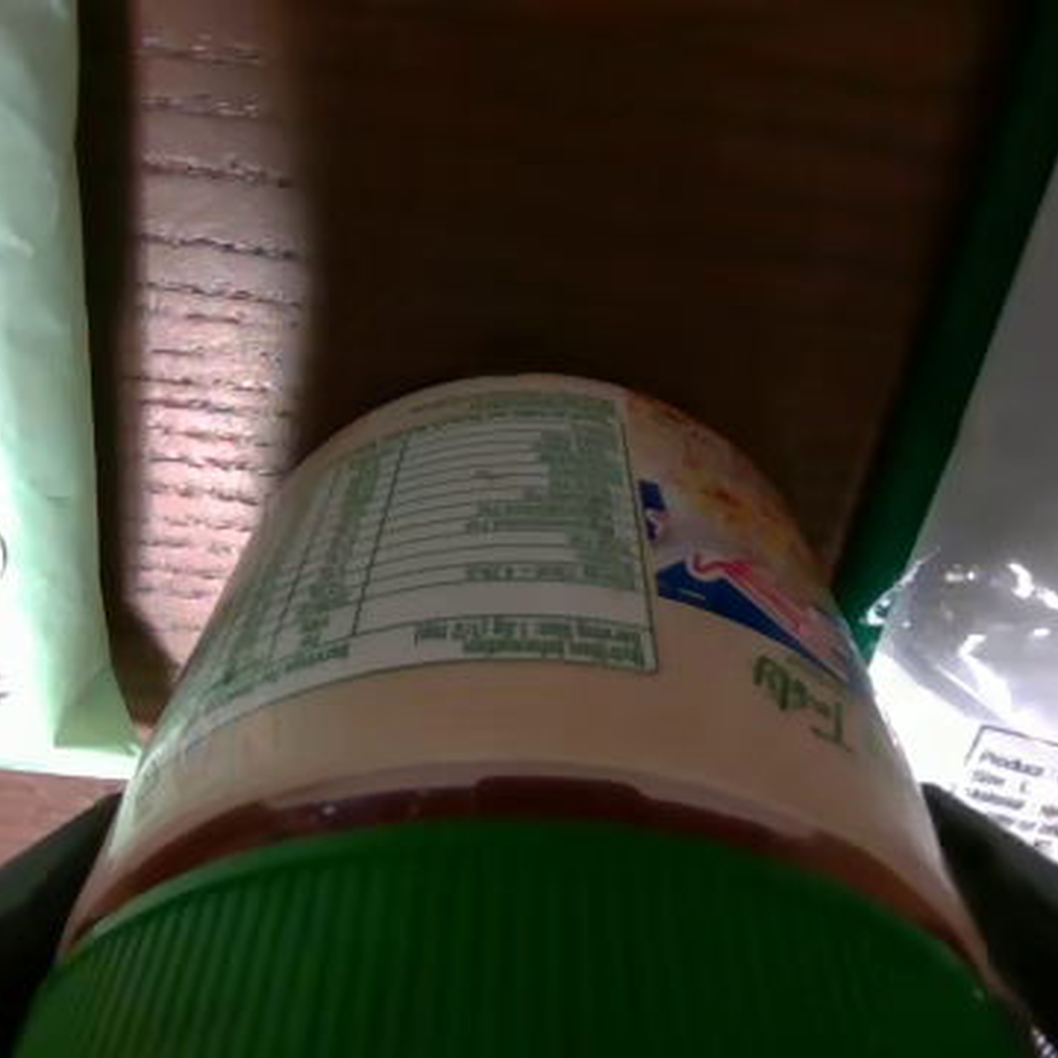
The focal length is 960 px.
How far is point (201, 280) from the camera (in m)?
0.098
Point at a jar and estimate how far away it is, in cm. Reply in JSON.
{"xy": [521, 824], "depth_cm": 5.4}
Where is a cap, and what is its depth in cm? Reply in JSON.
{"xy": [480, 936], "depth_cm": 4.9}
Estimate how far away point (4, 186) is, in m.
0.078
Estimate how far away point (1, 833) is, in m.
0.144
